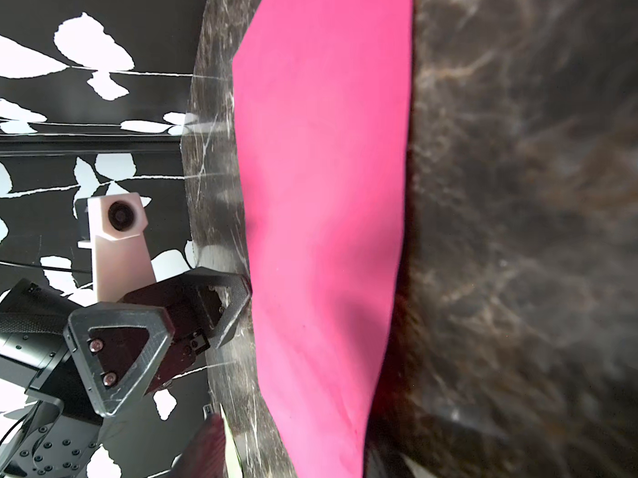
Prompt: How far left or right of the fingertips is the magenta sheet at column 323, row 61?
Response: Estimate: 1.0 cm right.

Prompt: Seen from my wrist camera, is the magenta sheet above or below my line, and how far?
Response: That's 9.4 cm up, gripper frame.

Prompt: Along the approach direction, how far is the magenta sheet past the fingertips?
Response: Something like 3.9 cm.

